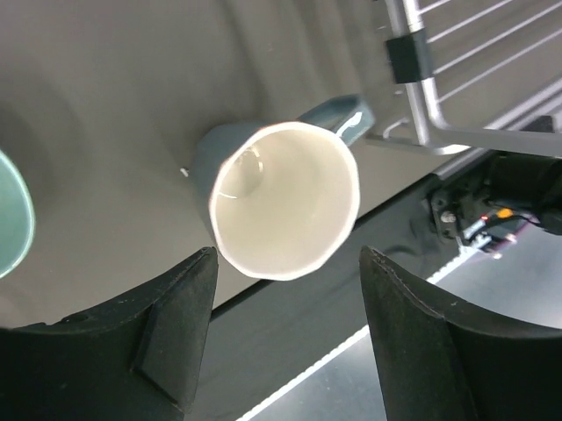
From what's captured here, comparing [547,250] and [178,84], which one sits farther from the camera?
[547,250]

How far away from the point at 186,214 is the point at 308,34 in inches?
6.66

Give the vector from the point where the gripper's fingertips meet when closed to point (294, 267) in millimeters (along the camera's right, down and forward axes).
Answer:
(4, 12, 38)

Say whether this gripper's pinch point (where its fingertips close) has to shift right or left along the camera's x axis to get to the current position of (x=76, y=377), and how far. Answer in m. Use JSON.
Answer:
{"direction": "left", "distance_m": 0.035}

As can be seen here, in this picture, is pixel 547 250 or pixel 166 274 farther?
pixel 547 250

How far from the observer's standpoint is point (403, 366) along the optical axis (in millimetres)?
92

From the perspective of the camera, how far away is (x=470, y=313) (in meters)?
0.076

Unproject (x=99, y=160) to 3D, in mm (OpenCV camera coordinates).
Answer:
(-126, -34, 231)

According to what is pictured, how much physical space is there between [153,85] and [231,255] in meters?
0.140

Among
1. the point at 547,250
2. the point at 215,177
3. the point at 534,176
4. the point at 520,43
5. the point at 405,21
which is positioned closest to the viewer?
the point at 215,177

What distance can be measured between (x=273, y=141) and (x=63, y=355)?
20.3 centimetres

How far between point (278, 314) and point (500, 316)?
26.9 cm

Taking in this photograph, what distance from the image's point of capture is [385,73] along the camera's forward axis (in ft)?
0.997

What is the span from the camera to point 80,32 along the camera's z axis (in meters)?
0.207

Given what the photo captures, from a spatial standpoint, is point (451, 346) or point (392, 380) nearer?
point (451, 346)

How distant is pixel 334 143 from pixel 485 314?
0.115 metres

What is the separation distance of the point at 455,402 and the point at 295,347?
0.985 feet

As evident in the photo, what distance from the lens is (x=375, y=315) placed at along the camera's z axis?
0.121m

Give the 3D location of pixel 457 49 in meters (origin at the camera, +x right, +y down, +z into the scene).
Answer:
(0.165, -0.155, 0.326)

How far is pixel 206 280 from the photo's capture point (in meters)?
0.130

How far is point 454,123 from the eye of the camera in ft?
1.165

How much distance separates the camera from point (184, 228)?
270 millimetres

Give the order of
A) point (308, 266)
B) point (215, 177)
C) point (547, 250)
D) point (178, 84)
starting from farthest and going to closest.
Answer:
1. point (547, 250)
2. point (178, 84)
3. point (308, 266)
4. point (215, 177)

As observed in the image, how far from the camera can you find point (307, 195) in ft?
0.704

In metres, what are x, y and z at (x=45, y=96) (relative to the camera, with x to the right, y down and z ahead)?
(-0.148, -0.070, 0.209)

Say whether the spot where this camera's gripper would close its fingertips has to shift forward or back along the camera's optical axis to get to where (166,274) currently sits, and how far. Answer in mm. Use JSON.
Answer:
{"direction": "back", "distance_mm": 40}

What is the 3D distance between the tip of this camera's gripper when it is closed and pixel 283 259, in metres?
0.043
